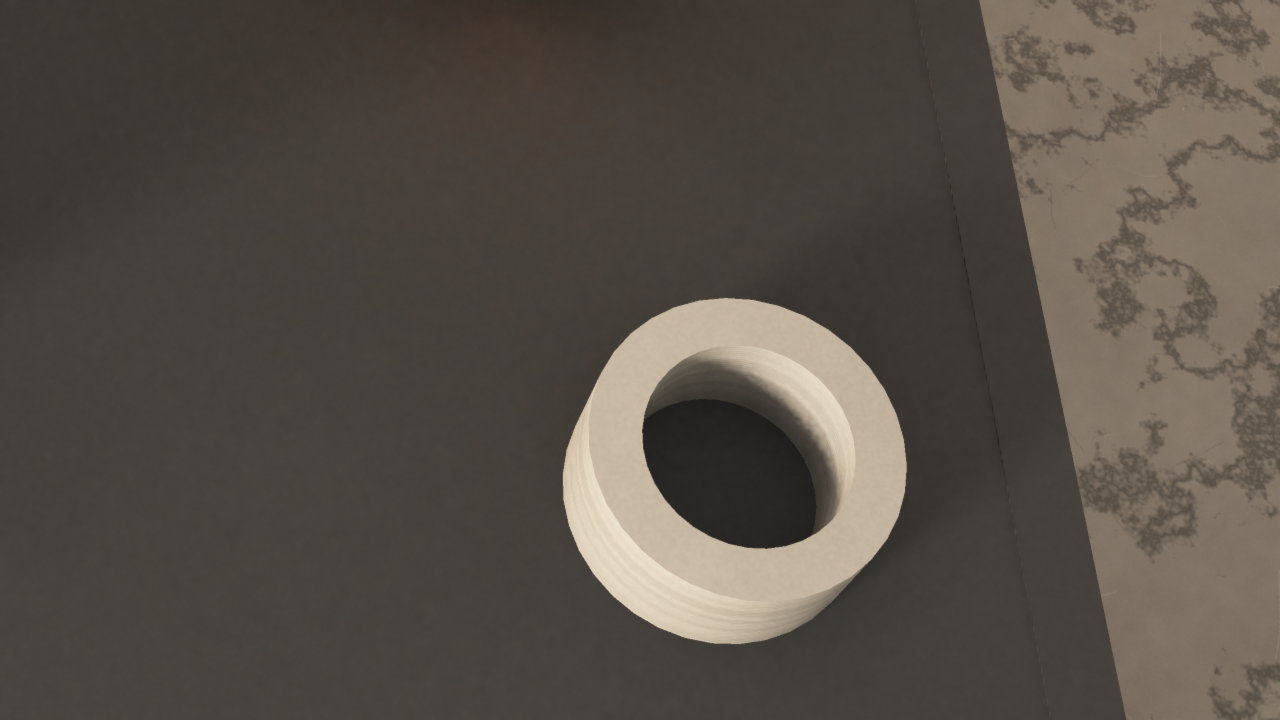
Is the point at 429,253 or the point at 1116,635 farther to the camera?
the point at 1116,635

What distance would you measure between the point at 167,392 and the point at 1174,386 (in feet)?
2.026

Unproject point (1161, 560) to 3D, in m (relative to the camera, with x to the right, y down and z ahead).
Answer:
(0.208, 0.080, 0.800)

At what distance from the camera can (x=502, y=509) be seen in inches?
11.72

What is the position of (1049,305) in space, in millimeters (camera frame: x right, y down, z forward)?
(172, -23, 842)

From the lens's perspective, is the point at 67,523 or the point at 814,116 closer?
the point at 67,523

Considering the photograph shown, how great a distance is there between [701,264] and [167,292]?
0.084 meters

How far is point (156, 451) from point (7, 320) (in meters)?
0.030

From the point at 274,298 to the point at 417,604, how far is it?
0.173 ft

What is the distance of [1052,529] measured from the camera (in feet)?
1.039

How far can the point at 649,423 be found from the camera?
12.18 inches

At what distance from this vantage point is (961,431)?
1.055ft

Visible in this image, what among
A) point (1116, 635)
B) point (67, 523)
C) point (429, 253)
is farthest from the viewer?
point (1116, 635)

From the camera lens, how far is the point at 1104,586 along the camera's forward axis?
789 mm

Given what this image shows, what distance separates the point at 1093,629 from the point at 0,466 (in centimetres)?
16.5

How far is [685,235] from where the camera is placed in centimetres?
32.6

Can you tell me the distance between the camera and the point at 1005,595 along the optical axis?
0.310 metres

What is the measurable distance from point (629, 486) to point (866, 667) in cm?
4.8

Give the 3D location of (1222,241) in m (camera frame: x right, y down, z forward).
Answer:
(0.254, -0.052, 0.877)

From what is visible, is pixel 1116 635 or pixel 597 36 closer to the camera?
pixel 597 36

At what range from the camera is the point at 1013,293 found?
0.335 m

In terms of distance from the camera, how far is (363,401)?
11.82 inches

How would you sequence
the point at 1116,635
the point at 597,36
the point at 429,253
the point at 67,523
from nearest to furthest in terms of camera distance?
the point at 67,523 < the point at 429,253 < the point at 597,36 < the point at 1116,635
